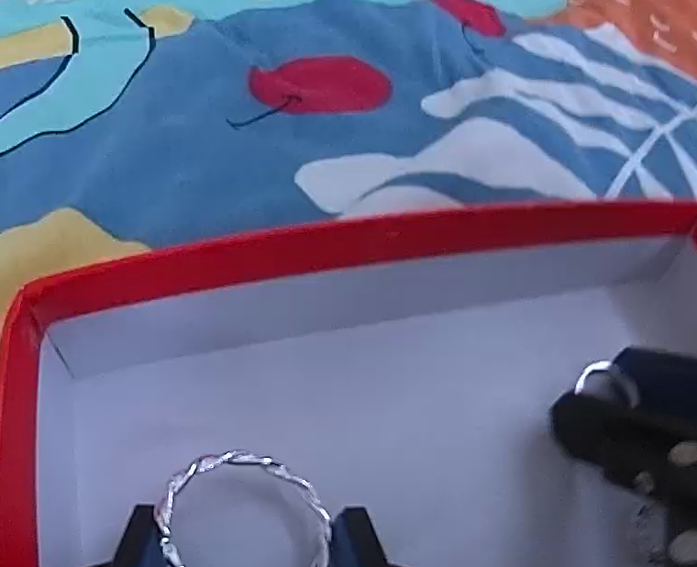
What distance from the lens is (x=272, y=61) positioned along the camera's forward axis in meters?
0.250

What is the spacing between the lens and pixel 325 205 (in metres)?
0.180

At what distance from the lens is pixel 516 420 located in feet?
0.469

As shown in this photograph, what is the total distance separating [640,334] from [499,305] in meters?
0.053

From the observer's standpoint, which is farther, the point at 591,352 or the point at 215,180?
the point at 215,180

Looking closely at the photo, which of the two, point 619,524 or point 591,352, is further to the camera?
point 591,352

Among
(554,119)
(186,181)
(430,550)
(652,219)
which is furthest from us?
(554,119)

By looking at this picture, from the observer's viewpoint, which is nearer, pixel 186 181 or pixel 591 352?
pixel 591 352

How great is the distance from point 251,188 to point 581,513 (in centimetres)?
14.0

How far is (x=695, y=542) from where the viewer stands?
0.076 m

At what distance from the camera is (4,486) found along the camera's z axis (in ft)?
0.262

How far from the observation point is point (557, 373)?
0.154m

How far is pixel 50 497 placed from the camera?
0.098 m

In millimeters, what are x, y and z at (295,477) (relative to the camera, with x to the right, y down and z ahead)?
(-11, 44, 121)

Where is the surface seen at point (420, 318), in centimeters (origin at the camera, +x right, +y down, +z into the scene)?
(2.0, 0.9, 15.7)

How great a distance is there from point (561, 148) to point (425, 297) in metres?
0.109

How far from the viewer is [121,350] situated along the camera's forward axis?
0.426 ft

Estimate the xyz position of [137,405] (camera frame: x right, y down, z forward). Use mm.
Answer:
(-52, 29, 129)

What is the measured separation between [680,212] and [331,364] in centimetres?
12.4

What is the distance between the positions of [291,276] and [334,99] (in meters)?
0.127

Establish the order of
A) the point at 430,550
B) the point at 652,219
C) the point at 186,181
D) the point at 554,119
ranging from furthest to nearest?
the point at 554,119, the point at 186,181, the point at 652,219, the point at 430,550

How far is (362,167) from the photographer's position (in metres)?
0.196

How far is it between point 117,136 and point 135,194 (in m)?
0.040
